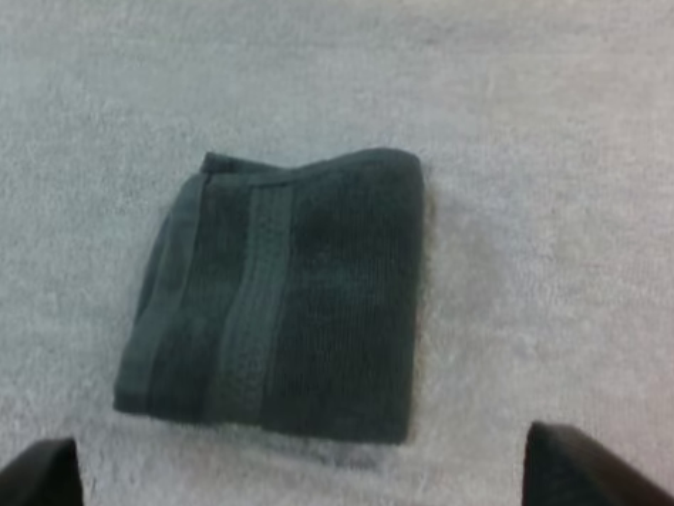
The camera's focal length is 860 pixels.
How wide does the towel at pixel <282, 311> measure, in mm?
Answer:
153 millimetres
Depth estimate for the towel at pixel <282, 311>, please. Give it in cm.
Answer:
45.2 centimetres
